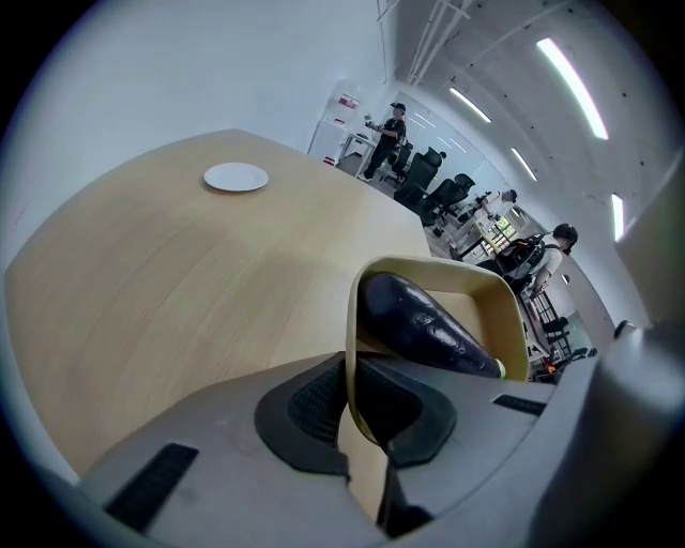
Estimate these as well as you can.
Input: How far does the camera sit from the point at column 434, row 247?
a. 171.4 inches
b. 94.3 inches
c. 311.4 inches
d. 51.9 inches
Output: b. 94.3 inches
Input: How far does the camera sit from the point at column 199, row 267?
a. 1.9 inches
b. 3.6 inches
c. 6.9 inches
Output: c. 6.9 inches
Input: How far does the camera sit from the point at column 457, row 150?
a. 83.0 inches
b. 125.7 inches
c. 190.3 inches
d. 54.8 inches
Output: b. 125.7 inches
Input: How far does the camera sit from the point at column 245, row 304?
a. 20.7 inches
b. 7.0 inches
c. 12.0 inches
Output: b. 7.0 inches
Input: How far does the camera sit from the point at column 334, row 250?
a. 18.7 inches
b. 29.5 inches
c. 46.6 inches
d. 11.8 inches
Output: d. 11.8 inches
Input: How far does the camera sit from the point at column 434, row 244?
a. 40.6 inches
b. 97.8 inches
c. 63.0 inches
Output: b. 97.8 inches
